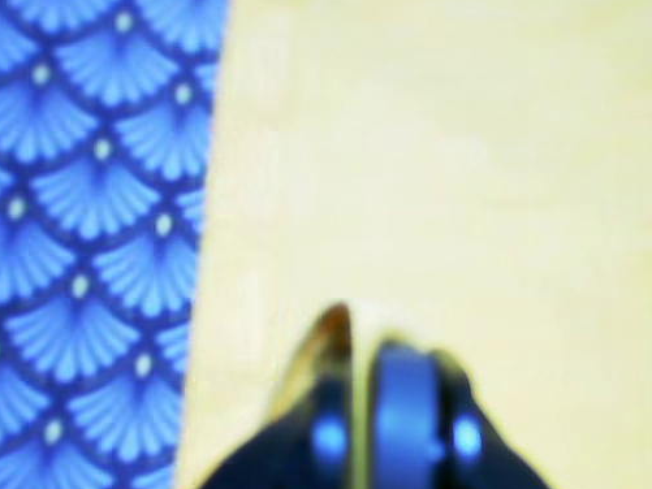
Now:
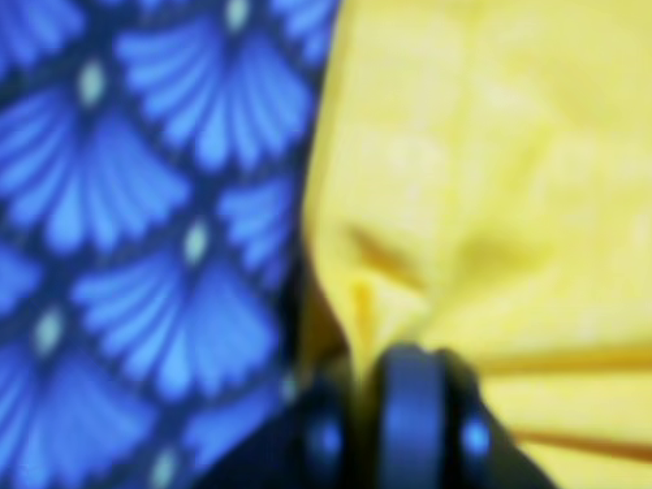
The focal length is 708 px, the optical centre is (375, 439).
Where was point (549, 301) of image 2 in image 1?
out of view
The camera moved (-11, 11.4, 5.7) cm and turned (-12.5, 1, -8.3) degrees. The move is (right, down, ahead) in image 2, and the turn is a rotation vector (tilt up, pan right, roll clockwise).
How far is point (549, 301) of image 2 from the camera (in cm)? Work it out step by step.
In image 1: out of view, so can't triangulate
Depth by eye: about 12.5 cm
